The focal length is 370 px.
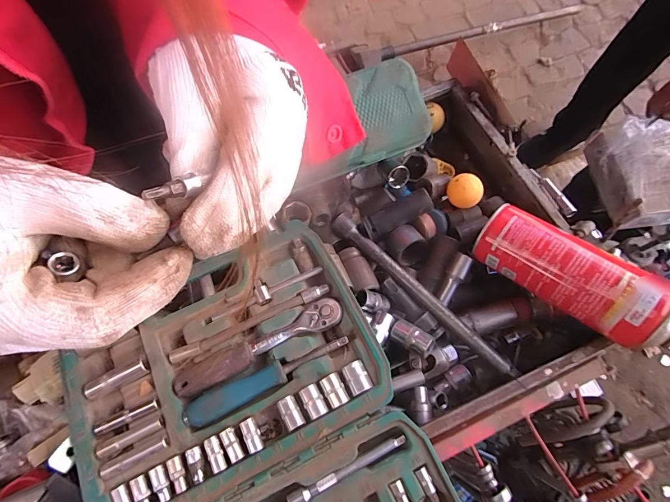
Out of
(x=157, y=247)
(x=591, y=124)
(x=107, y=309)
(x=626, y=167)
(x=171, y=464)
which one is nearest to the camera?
(x=107, y=309)

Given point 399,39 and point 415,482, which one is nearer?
point 415,482

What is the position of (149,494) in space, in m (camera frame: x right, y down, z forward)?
(-0.139, 0.183, 0.281)

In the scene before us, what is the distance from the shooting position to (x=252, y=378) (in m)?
0.31

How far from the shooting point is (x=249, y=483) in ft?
0.91

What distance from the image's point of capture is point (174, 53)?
18.8 cm

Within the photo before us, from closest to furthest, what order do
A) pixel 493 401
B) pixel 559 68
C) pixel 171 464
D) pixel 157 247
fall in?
pixel 157 247
pixel 171 464
pixel 493 401
pixel 559 68

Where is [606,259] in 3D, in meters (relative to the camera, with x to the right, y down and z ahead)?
(0.239, 0.007, 0.330)

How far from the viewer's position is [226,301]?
34.6 cm

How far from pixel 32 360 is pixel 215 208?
36.4cm

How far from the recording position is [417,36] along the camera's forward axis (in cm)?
150.6

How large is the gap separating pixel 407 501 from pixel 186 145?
29.2 cm

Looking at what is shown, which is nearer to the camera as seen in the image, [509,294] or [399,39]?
[509,294]

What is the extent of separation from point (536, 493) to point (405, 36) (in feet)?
5.21

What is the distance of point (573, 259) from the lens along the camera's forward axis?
0.33 m

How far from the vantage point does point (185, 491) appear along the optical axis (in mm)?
280

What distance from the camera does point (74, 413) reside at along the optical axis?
11.93 inches

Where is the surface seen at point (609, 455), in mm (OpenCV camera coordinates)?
(258, 192, 353)

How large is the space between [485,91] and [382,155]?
16.5 centimetres

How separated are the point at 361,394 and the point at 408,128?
28.3cm

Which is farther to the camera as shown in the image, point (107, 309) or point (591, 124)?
point (591, 124)

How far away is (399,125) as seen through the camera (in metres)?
0.41

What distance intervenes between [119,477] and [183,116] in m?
0.27
